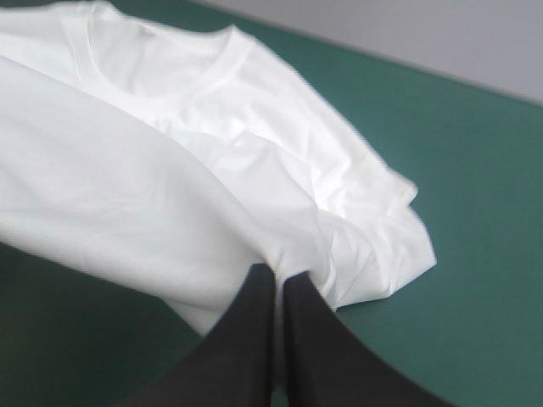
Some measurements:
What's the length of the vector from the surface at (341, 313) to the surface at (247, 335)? About 0.249 m apart.
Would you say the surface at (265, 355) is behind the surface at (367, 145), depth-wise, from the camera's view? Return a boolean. False
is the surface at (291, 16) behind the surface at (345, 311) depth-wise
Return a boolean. True
